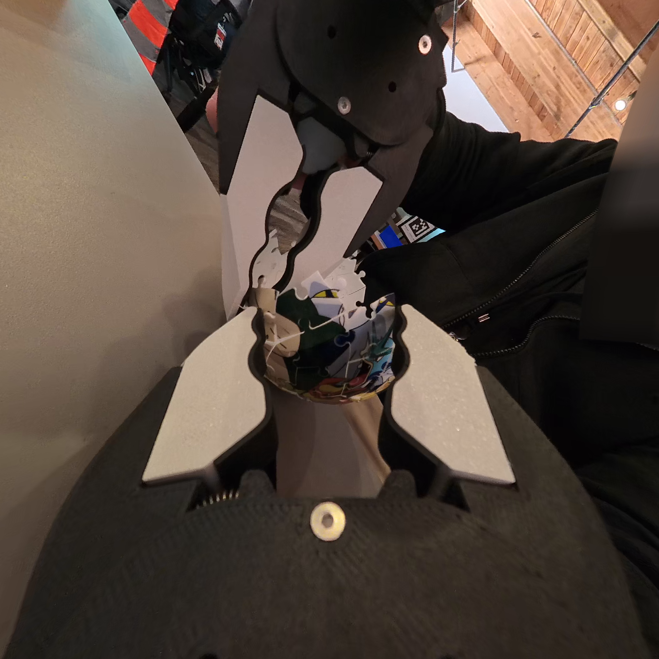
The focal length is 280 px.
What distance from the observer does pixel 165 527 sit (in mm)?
48

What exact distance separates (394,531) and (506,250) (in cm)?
35.7

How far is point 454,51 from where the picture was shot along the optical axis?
14.300 feet

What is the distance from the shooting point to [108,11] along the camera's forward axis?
0.967 feet

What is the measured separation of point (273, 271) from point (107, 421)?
0.332ft

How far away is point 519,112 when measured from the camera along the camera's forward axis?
4.016m

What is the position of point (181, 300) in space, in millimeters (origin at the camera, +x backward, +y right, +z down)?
(-176, -94, -18)

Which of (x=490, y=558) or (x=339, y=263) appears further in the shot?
(x=339, y=263)

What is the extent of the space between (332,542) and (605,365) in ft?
1.182

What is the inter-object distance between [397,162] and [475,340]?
0.249 meters

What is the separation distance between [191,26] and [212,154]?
79.7cm

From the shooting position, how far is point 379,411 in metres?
0.343

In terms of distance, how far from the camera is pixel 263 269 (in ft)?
0.516

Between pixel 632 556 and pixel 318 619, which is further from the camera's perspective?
pixel 632 556

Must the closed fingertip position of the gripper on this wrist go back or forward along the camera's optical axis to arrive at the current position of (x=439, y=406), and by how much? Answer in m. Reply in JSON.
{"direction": "back", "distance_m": 0.067}

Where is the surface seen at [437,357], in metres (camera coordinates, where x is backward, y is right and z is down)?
(-0.093, 0.036, 0.009)

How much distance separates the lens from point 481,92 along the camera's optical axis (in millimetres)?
4112

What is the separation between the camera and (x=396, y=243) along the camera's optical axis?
2.065m

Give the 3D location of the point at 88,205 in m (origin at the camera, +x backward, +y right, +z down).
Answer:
(-0.156, -0.136, -0.070)

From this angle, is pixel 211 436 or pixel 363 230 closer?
pixel 211 436

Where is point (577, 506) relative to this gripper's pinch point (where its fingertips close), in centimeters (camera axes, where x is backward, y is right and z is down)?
(8.8, 4.9, 4.5)

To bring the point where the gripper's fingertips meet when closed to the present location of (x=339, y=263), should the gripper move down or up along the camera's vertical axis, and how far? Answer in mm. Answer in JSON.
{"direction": "up", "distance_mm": 25}

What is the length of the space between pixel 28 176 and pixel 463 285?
1.191 feet

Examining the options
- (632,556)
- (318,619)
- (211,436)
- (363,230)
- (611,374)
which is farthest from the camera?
(611,374)

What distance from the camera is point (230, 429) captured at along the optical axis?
0.227ft

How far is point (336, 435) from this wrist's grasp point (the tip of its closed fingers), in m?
0.139

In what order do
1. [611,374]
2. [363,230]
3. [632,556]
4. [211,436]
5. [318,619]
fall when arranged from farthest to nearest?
1. [611,374]
2. [632,556]
3. [363,230]
4. [211,436]
5. [318,619]
